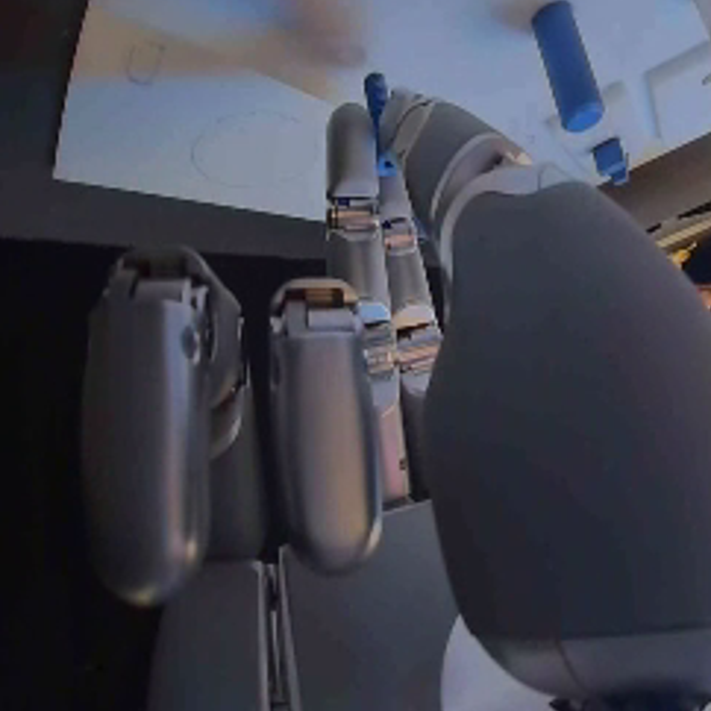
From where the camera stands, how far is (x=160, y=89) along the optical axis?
0.14 m

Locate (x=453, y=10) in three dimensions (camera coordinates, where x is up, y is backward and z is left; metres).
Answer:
(0.097, -0.114, -0.030)

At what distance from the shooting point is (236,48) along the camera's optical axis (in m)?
0.11

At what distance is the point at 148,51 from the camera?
118 millimetres

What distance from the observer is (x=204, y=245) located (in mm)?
310

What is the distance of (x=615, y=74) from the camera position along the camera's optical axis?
0.504ft

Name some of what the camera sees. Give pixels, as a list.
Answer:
- small blue pin [374,107]

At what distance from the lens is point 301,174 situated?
220 millimetres

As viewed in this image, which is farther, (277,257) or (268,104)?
(277,257)

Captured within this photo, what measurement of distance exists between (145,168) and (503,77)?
180mm

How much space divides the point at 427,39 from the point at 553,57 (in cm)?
4.9

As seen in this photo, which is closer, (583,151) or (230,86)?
(230,86)

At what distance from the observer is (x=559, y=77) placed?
102 millimetres

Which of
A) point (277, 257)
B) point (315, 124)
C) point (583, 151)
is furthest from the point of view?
point (277, 257)

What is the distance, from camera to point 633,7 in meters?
0.11

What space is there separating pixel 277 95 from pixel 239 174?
0.205 ft

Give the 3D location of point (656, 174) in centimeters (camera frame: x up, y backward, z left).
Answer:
(15.1, -31.9, -32.1)

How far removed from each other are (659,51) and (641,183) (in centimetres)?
25.9
